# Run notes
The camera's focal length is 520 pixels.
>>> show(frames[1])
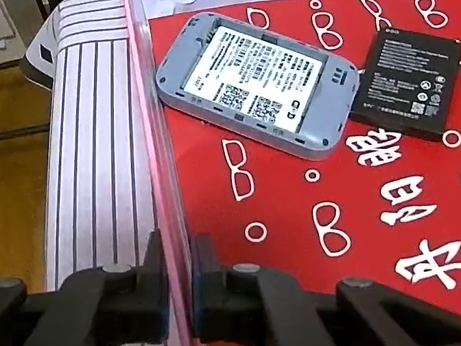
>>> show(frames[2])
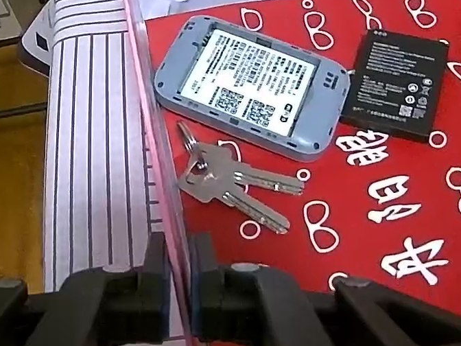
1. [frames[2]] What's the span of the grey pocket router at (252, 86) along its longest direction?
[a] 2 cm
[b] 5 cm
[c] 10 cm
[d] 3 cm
[c] 10 cm
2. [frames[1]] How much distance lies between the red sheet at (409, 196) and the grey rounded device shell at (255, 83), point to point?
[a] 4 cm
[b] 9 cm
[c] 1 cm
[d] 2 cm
[b] 9 cm
